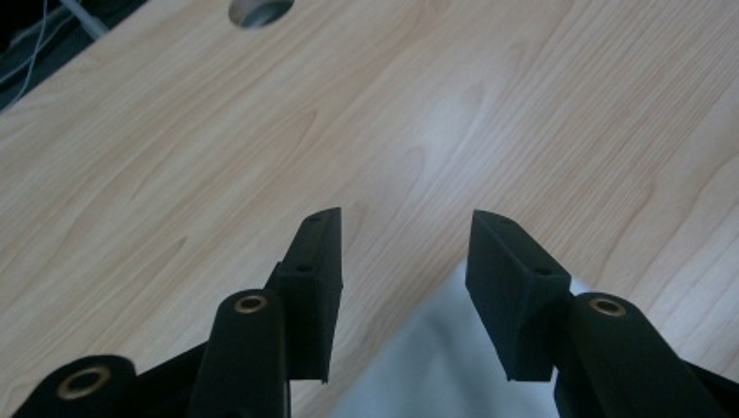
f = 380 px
pixel <28, 215> range from camera: 22.2 centimetres
pixel <715, 84> range from camera: 18.0 centimetres
pixel <422, 307> range from camera: 16.0 centimetres
pixel <461, 316> range from camera: 15.5 centimetres
pixel <162, 56> range from camera: 25.9 centimetres
